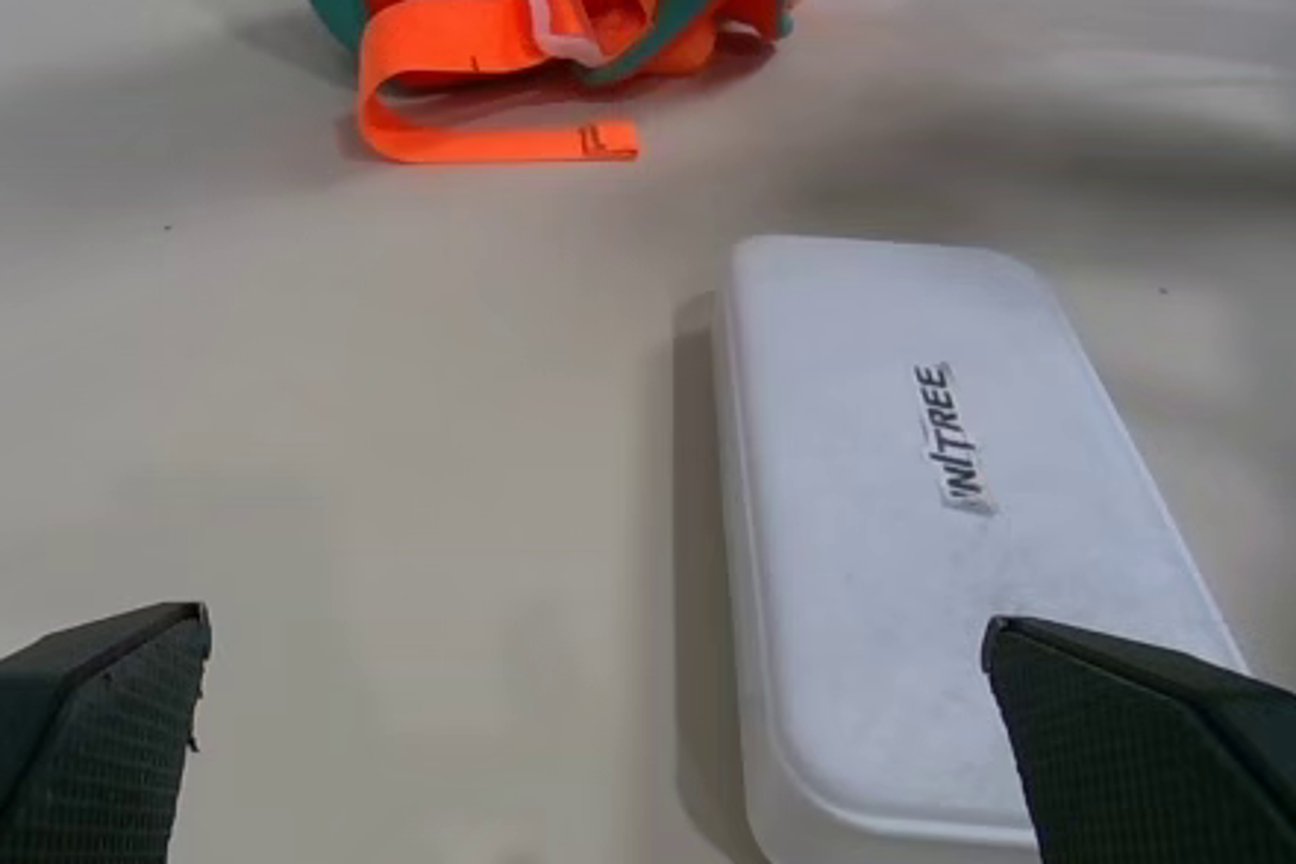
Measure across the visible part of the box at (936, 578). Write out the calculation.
Physical size ≈ 8.5 cm
Endpoints: (731, 595), (1194, 558)
Size in pixels = √((1194 - 731)² + (595 - 558)²) = 464 px
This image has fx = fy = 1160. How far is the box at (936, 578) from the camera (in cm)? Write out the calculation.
Distance = focal length · physical size / size in pixels = 1160 · 8.5 / 464 = 21.2 cm
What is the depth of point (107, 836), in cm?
7.8
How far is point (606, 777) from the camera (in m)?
0.204
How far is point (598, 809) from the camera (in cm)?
19.9
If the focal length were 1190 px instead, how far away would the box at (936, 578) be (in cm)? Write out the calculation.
Distance = focal length · physical size / size in pixels = 1190 · 8.5 / 464 = 21.8 cm
